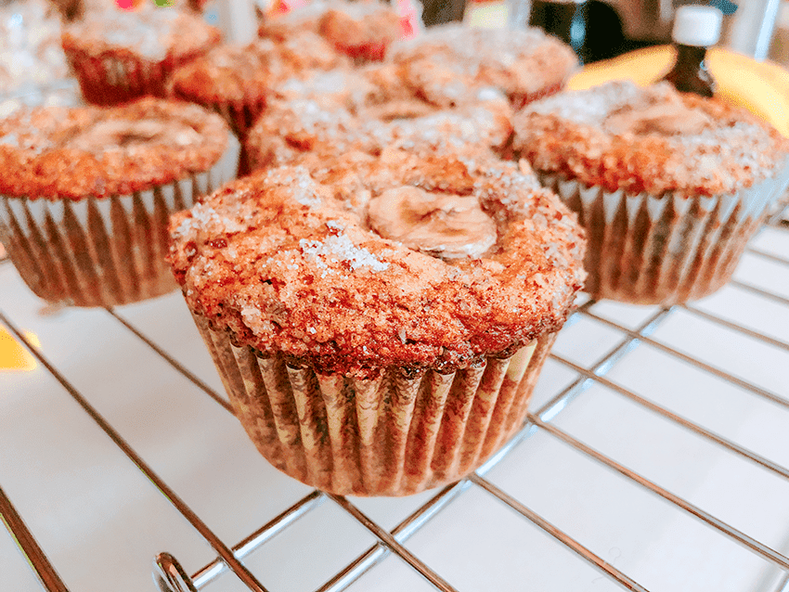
Question: i need the depth for the muffin seen at (379,310)
a. 0.538 m
b. 0.276 m
c. 0.141 m
d. 1.049 m
Answer: c

Question: The muffin seen at (379,310) width?
a. 0.032 m
b. 0.015 m
c. 0.069 m
Answer: c

Question: Give me the depth of the white paper cupcake wrapper seen at (375,418).
a. 0.096 m
b. 0.242 m
c. 0.153 m
d. 0.385 m
Answer: c

